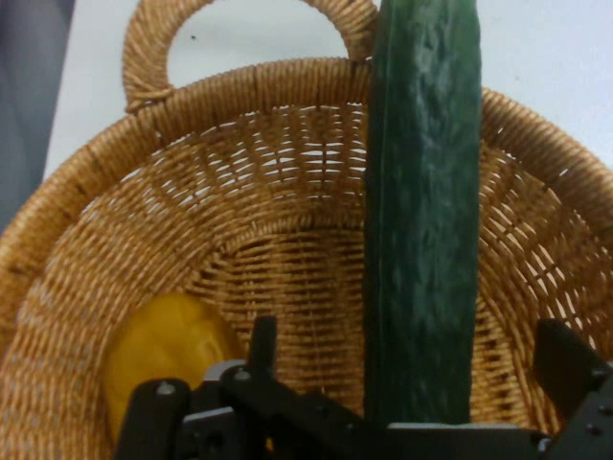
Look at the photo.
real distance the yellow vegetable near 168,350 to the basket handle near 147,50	12.1 centimeters
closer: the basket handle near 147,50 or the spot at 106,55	the basket handle near 147,50
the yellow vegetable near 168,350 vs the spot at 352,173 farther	the spot at 352,173
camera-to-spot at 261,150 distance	27.7 centimeters
